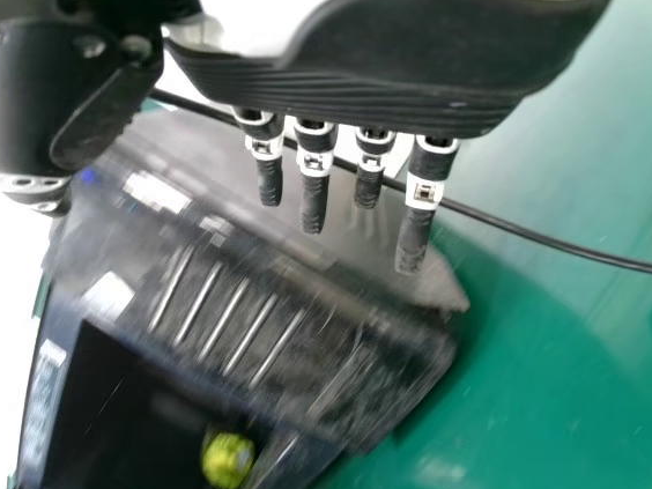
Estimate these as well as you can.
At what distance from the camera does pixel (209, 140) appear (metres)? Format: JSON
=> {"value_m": 0.295}
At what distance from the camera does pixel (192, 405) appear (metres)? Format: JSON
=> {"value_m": 0.643}
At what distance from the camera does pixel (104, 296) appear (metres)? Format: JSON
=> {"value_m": 0.241}
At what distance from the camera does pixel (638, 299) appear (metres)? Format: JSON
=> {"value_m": 0.150}
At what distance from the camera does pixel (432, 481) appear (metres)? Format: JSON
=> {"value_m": 0.213}
